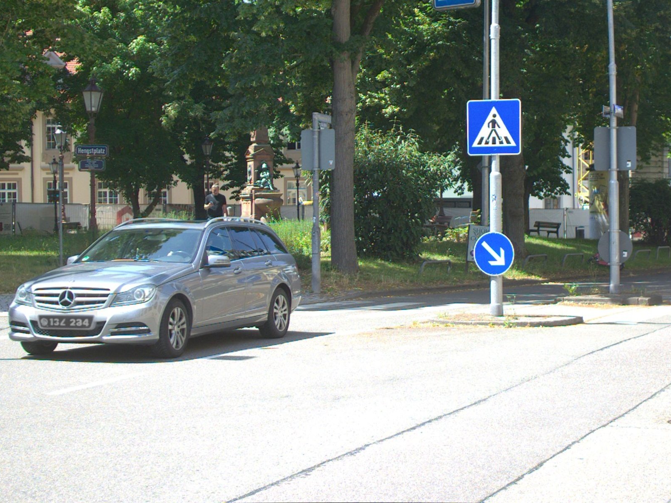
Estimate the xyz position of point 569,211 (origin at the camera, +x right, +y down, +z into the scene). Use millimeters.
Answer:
(12088, -2027, 74191)

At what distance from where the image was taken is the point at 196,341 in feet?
49.3

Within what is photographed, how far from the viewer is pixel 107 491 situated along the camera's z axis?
7.81 meters

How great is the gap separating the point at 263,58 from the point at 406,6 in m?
4.28

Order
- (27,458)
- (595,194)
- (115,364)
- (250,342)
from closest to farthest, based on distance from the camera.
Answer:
1. (27,458)
2. (115,364)
3. (250,342)
4. (595,194)

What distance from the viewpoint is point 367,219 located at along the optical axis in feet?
96.1

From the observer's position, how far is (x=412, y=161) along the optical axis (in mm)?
34308

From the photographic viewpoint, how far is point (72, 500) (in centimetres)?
759

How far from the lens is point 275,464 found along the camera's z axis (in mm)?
8697

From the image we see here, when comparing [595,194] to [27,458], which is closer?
[27,458]

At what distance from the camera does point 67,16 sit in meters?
29.9

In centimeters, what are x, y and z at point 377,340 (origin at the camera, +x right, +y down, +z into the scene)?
(48, 101, 1645)

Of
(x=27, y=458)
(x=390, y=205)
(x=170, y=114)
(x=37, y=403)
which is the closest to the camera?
(x=27, y=458)

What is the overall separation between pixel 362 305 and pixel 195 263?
328 inches

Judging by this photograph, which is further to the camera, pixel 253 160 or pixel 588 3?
pixel 253 160

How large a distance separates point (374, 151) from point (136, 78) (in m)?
24.6

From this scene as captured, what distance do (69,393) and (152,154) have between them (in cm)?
4572

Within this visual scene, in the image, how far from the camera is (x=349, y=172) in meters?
28.9

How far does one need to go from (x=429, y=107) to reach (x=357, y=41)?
36.0 ft

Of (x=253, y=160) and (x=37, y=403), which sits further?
(x=253, y=160)

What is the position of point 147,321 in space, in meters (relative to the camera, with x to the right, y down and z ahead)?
(-1.93, 0.72, 14.78)

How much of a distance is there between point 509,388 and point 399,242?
22.8 metres

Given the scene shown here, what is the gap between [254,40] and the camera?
91.8 feet
